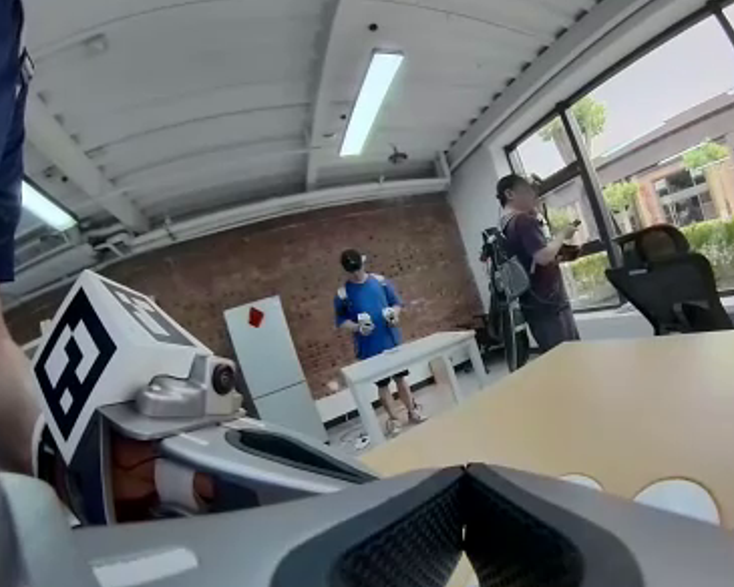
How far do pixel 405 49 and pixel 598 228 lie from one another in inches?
87.73

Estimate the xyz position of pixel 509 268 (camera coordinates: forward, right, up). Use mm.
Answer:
(1412, 706, 138)

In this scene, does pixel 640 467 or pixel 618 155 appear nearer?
pixel 640 467

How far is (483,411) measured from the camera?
575 mm

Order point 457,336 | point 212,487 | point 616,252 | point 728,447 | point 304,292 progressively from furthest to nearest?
point 304,292 > point 616,252 > point 457,336 > point 728,447 > point 212,487

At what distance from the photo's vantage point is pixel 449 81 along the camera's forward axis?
2.37 metres

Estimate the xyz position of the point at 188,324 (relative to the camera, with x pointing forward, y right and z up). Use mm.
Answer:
(3211, -1901, -295)

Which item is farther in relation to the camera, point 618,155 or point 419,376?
point 419,376

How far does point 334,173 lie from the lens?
11.882 feet

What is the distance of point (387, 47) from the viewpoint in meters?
1.91

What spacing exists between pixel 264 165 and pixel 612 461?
11.428 feet

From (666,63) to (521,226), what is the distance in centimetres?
201.9

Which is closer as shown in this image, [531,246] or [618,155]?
[531,246]

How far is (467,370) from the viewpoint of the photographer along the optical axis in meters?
3.45

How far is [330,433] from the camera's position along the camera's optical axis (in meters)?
3.06

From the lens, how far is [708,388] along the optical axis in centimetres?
24.3

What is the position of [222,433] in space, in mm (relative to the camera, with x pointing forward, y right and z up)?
(146, -75, -67)

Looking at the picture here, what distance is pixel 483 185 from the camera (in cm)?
332.9

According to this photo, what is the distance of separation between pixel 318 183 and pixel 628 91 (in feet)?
10.84

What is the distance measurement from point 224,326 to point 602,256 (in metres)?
3.90

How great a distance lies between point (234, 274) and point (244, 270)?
115 mm

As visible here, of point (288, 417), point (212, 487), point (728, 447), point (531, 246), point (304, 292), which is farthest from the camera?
point (304, 292)

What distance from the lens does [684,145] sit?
1.35 metres
